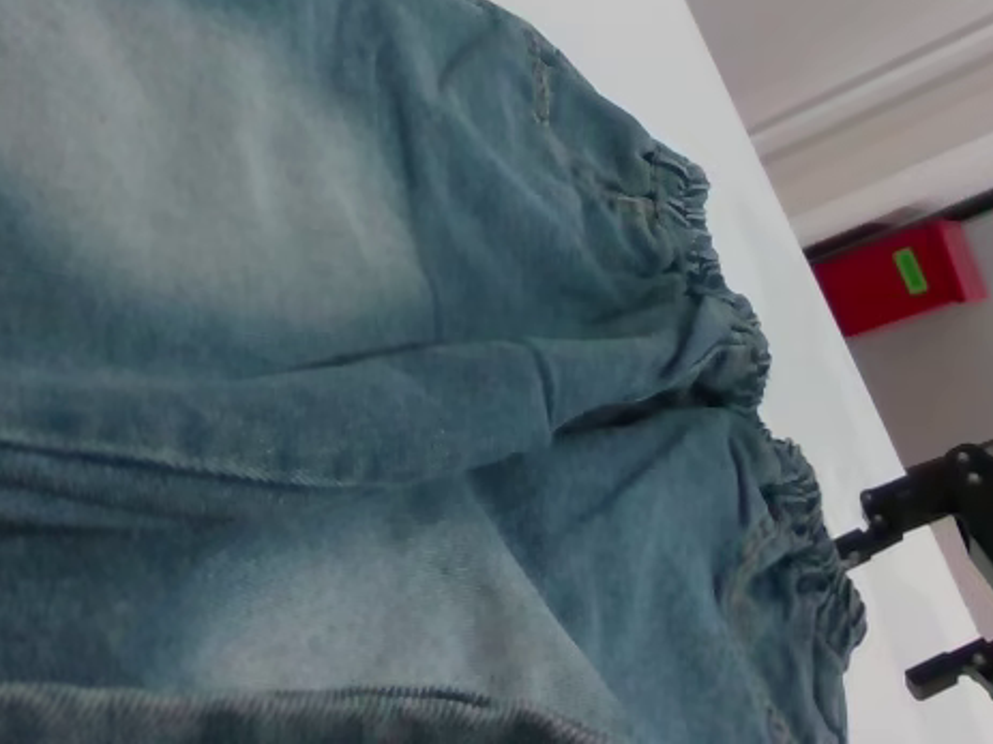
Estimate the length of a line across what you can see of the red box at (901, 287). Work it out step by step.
True size: about 15.7 cm
Endpoints: (886, 237), (910, 317)
Size in pixels = sqrt((910 - 886)^2 + (317 - 237)^2) = 84 px
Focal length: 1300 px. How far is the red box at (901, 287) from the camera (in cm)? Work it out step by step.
Depth = focal length * true size / size in pixels = 1300 * 15.7 / 84 = 243.0 cm
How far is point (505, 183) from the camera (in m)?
0.447
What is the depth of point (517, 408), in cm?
32.7
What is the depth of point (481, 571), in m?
0.331
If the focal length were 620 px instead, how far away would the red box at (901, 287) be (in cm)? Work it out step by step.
Depth = focal length * true size / size in pixels = 620 * 15.7 / 84 = 115.9 cm
